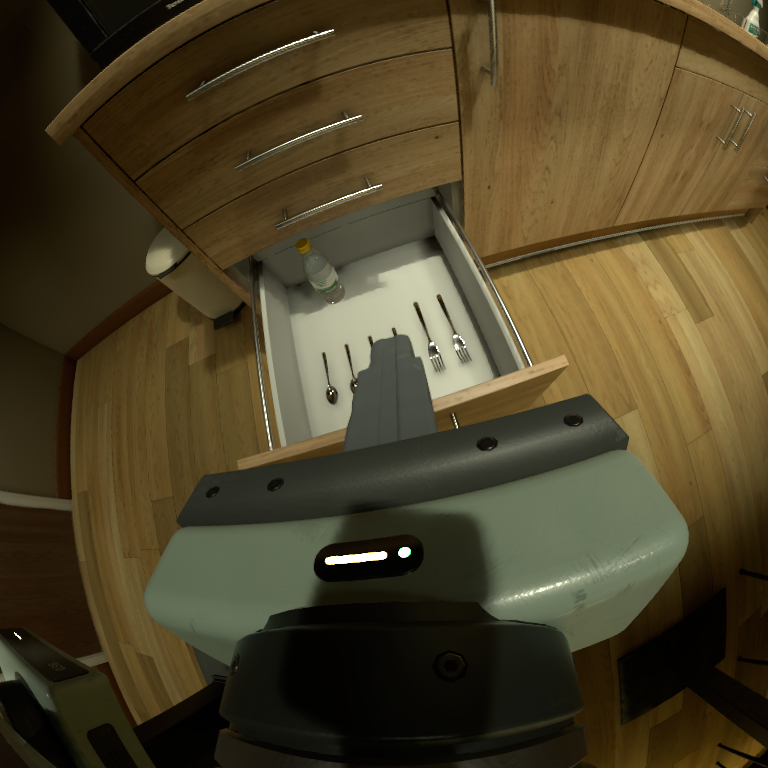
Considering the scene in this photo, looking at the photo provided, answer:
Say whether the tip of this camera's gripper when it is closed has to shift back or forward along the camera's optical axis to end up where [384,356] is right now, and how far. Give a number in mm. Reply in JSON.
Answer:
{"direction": "back", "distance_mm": 29}

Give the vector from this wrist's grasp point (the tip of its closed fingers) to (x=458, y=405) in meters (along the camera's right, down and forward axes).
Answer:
(0.097, 0.046, 0.260)

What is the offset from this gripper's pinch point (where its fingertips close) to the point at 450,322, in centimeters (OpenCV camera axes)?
(14.7, -12.6, 55.0)

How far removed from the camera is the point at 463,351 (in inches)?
28.23

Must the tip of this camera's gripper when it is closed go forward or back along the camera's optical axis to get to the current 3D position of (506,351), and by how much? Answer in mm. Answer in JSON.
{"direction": "forward", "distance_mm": 397}

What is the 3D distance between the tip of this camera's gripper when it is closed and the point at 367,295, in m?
0.663

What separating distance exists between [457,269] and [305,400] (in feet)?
1.572

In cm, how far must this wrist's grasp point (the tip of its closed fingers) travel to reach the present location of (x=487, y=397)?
30.5

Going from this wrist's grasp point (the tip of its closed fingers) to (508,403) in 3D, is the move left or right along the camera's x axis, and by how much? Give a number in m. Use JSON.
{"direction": "right", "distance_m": 0.214}

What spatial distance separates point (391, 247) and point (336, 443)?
23.60 inches

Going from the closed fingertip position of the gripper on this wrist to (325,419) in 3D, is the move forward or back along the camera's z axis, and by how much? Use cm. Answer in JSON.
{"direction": "forward", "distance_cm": 55.3}

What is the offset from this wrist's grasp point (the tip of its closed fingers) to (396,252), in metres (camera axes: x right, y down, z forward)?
(0.028, -0.340, 0.651)

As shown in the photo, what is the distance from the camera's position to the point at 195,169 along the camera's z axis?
14.98 inches

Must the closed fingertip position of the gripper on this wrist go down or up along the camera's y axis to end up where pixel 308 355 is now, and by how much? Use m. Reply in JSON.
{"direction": "up", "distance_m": 0.055}

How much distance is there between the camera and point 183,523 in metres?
0.069

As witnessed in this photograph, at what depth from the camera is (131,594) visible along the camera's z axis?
885 mm

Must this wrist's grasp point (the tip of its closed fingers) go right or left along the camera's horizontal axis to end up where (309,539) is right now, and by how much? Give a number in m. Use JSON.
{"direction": "left", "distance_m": 0.020}

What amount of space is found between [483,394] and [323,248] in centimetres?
57.3

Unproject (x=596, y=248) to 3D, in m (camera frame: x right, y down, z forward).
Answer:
(0.753, -0.480, 0.920)

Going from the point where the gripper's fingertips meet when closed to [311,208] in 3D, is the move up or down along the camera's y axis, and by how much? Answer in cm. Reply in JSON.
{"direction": "up", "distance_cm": 28.9}
